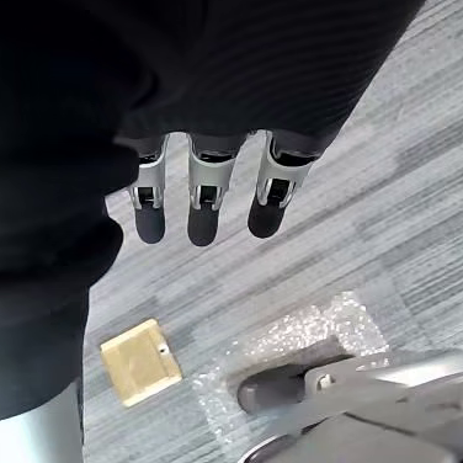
Find the true width of the small brass floor plate @ [140, 365].
0.110 metres.
